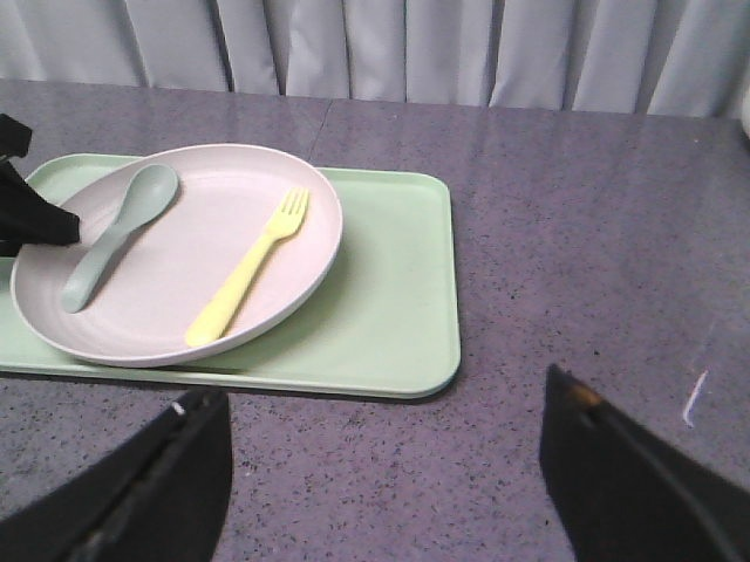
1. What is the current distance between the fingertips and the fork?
About 12.9 inches.
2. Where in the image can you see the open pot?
No open pot visible.
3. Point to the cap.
Can't see any cap.
